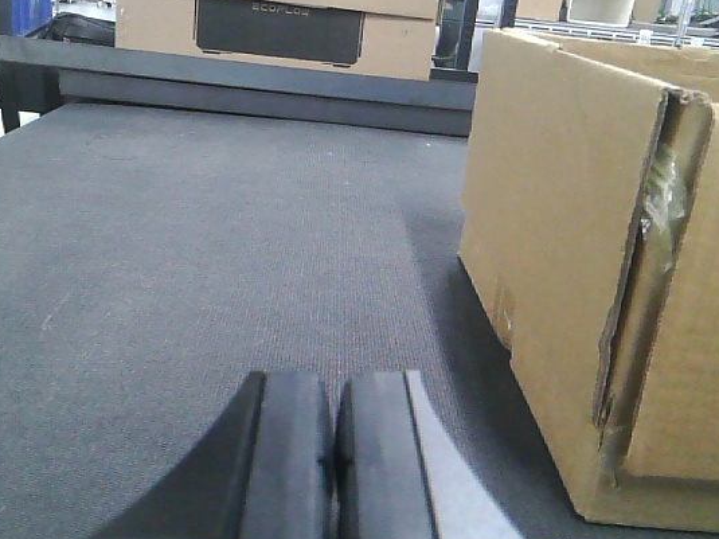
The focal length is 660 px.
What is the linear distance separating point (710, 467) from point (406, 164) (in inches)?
22.44

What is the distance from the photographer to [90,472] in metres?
0.293

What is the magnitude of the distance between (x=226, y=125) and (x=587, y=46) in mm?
521

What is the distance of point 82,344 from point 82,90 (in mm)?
652

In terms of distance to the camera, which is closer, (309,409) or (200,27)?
(309,409)

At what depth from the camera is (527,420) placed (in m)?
0.368

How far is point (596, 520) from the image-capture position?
0.304 metres

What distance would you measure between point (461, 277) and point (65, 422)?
30.9 cm

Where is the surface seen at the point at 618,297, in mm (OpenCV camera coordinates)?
(100, 11, 265)

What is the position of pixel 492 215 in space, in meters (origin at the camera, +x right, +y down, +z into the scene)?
(0.090, -0.037, 0.454)

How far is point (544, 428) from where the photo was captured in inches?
13.87

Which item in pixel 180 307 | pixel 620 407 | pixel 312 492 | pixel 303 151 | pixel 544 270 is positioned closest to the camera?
pixel 312 492

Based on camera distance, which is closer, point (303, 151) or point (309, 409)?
point (309, 409)

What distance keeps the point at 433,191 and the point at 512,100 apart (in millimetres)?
311

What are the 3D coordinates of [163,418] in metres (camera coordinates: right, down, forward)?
(-0.097, 0.074, 0.330)

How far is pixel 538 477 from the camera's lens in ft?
1.080

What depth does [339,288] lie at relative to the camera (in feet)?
1.580

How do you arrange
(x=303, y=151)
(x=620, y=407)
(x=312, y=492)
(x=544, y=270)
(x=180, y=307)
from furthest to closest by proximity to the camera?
(x=303, y=151)
(x=180, y=307)
(x=544, y=270)
(x=620, y=407)
(x=312, y=492)

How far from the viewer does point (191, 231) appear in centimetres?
54.3

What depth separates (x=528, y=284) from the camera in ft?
1.227

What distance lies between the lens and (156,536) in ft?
0.212

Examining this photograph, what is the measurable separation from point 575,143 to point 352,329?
187 mm

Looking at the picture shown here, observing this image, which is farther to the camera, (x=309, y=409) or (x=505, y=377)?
(x=505, y=377)
